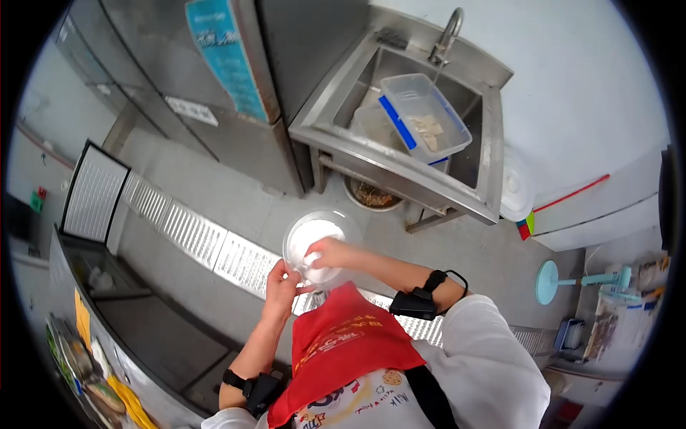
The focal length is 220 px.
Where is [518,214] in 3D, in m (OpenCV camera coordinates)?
(1.124, 0.078, 1.062)

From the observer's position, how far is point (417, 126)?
771 millimetres

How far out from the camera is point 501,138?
26.78 inches

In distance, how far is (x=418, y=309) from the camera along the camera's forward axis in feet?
0.946

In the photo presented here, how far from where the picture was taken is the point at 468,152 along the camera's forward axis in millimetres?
867

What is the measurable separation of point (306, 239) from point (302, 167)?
20.26 inches

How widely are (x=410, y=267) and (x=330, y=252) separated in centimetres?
15.2

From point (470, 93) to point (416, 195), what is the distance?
0.618 meters

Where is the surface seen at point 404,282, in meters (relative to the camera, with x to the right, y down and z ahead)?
(0.108, 0.136, 0.346)

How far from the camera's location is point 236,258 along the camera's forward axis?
4.175ft

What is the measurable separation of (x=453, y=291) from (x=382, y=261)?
0.444ft

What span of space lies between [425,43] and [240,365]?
132.9cm

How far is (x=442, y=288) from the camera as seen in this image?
12.43 inches

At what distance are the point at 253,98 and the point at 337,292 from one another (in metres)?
0.718

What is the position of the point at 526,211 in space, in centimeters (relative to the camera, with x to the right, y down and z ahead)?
(120.0, 6.0, 105.2)

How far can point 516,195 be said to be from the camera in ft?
3.390

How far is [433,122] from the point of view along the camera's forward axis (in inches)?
31.88

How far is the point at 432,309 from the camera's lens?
285 millimetres
